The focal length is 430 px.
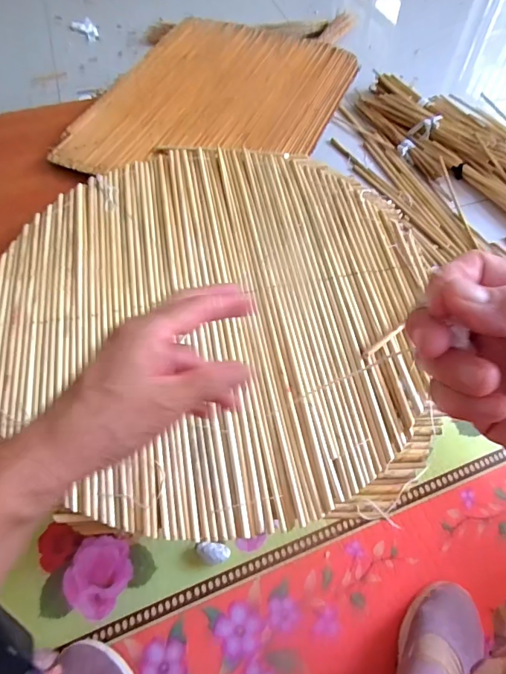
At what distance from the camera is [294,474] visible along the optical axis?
0.461 m

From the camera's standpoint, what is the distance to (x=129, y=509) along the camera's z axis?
17.47 inches

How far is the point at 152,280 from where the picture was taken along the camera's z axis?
56.9 cm

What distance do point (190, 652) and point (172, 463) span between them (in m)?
0.297

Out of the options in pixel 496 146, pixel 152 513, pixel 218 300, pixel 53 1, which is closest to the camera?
pixel 218 300

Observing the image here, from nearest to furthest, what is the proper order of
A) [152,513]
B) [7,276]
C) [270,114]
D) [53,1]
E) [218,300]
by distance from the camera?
[218,300]
[152,513]
[7,276]
[270,114]
[53,1]

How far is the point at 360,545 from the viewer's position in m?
0.627

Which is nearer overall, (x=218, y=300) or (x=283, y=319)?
(x=218, y=300)

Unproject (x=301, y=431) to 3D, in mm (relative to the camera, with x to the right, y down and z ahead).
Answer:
(54, 105, 478)

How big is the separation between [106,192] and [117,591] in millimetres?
577

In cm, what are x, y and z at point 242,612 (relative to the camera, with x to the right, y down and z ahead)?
(-1.5, 38.0, 59.0)

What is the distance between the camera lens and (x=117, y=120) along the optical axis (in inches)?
30.24

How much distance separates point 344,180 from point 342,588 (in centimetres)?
59.1

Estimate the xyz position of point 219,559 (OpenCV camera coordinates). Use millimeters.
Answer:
(-47, 317, 611)

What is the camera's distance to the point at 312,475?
0.457 m

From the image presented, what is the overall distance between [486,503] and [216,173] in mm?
647

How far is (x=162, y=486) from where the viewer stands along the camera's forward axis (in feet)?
1.482

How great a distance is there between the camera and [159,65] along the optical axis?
85.8 centimetres

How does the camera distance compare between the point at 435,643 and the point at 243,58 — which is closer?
the point at 435,643

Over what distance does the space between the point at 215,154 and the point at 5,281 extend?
14.17 inches

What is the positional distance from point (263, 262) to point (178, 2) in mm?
1323

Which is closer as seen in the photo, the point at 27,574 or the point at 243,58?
the point at 27,574

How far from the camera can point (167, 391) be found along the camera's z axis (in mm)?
240
